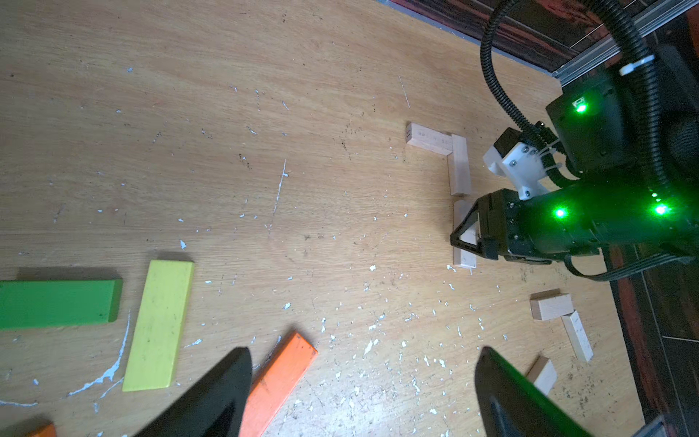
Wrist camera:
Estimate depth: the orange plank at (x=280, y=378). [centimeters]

21.9 cm

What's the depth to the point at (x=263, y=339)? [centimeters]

23.1 cm

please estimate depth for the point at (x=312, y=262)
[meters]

0.264 m

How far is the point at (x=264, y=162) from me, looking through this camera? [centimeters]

26.4 cm

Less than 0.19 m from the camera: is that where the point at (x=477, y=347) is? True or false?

False

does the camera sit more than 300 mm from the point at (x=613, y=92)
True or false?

False

